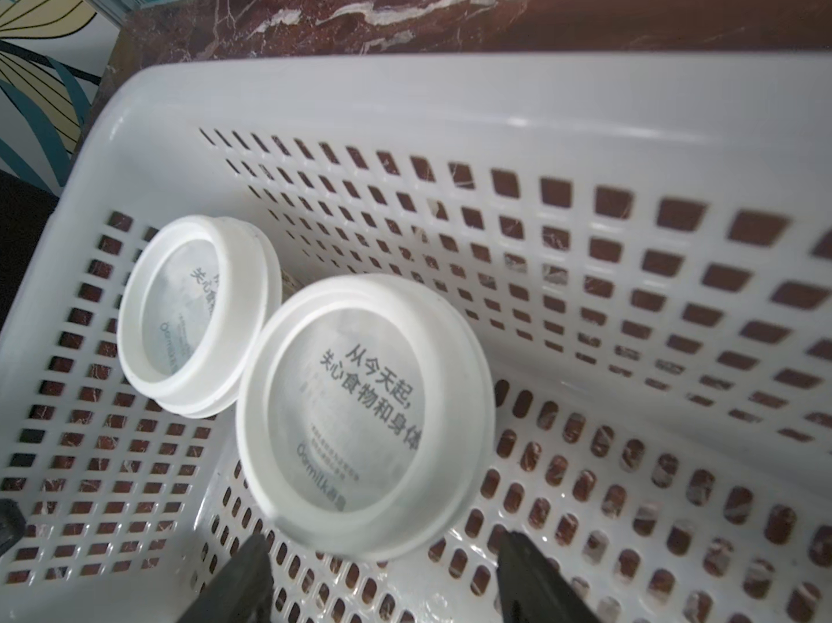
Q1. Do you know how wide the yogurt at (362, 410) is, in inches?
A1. 2.8 in

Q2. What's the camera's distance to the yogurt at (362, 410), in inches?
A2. 4.0 in

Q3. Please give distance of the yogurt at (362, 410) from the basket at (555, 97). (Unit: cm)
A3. 7.5 cm

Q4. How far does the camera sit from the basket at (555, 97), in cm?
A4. 6.7 cm

